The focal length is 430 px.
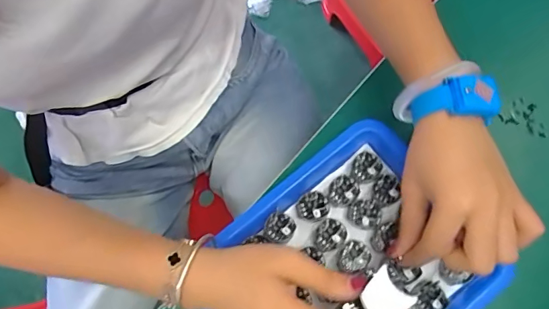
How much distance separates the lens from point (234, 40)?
481 mm

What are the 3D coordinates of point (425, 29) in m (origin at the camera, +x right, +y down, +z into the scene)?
(0.117, -0.096, 0.335)

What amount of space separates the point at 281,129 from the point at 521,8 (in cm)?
36.3

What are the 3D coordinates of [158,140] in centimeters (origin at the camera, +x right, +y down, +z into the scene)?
(-12.1, -1.4, 45.2)

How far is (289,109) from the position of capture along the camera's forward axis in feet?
1.683

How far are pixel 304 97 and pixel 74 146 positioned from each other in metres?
0.268

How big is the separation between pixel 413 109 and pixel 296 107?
20.4cm

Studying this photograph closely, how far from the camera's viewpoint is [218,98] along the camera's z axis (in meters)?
0.478

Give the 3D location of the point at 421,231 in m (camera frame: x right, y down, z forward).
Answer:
(0.105, 0.055, 0.310)

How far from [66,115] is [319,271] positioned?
30.5cm

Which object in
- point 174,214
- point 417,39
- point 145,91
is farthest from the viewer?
point 174,214

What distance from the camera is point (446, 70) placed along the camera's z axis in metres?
0.326

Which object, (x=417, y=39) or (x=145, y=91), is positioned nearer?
(x=417, y=39)

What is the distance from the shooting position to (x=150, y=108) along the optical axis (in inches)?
17.10

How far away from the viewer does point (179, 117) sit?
45.1 cm

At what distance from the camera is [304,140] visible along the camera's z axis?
50.7 centimetres

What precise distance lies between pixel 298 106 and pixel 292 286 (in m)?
0.280

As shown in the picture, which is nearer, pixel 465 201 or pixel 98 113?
pixel 465 201

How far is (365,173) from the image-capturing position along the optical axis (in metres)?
0.382

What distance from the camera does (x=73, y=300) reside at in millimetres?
479

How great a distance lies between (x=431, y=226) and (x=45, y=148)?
407mm

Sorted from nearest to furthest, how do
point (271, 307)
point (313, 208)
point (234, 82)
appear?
point (271, 307)
point (313, 208)
point (234, 82)

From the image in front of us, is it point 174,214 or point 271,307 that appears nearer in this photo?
point 271,307
